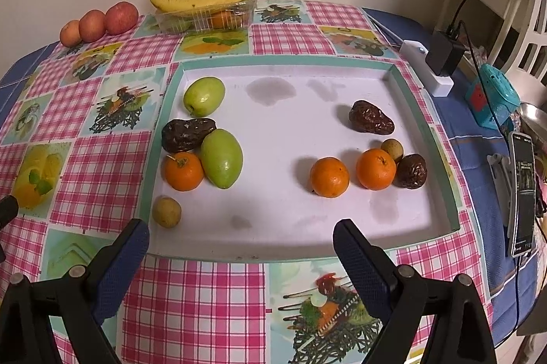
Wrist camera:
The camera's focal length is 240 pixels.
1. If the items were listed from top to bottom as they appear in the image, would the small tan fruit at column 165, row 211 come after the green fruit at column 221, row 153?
yes
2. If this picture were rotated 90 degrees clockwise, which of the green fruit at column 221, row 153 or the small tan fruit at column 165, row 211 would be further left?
the small tan fruit
